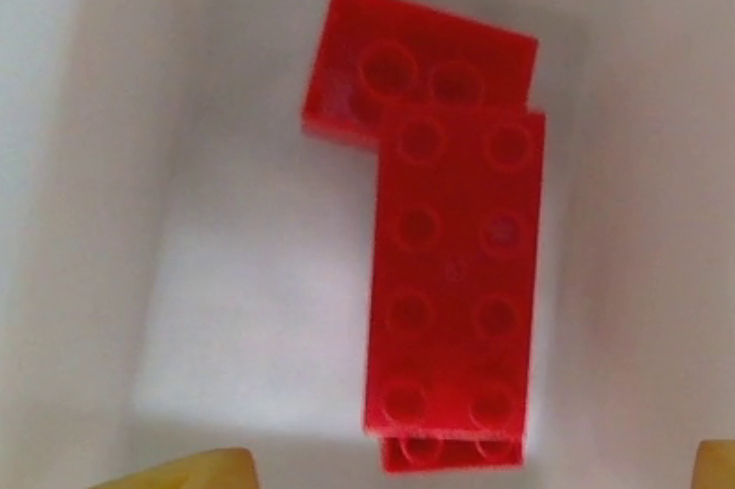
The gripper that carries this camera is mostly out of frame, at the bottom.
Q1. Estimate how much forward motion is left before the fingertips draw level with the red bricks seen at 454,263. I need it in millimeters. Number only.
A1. 49

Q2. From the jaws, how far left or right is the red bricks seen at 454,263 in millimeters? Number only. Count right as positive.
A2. -3

